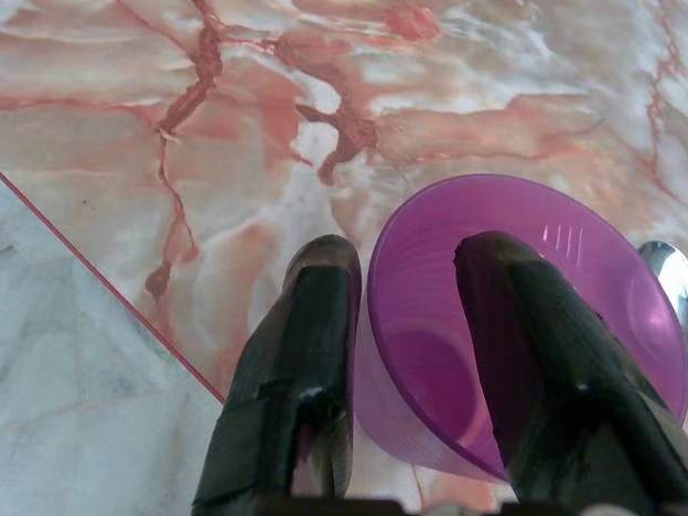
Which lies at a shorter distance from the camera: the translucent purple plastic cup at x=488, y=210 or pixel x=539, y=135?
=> The translucent purple plastic cup at x=488, y=210
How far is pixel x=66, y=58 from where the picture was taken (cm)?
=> 21.9 centimeters
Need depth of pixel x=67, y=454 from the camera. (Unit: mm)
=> 138 millimeters
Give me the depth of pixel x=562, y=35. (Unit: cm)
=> 31.8 centimeters
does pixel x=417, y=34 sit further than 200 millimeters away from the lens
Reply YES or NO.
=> YES
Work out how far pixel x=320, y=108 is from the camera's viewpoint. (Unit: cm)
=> 23.3 centimeters
